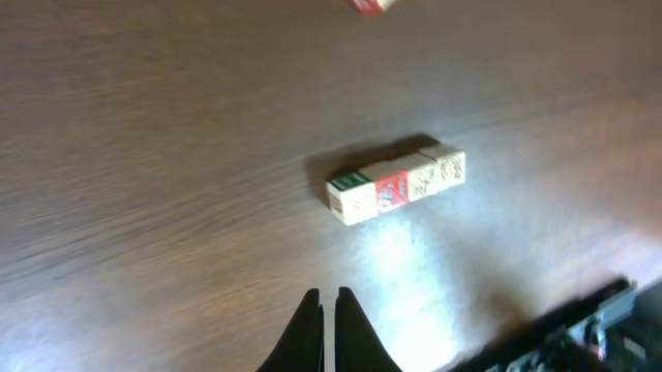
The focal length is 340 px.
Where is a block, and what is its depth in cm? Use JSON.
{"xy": [350, 189], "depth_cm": 26.3}
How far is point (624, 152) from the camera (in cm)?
44.2
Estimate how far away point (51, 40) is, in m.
0.189
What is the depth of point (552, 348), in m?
0.483
